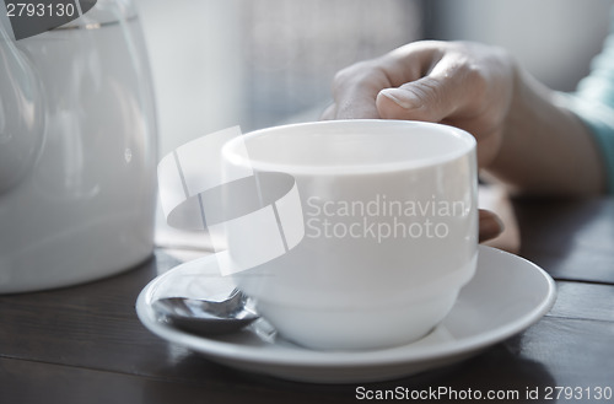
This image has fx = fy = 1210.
The white ceramic cup has a width of 3 inches.
The maximum extent of the saucer rim seen at (343, 356) is roughly 5 inches.
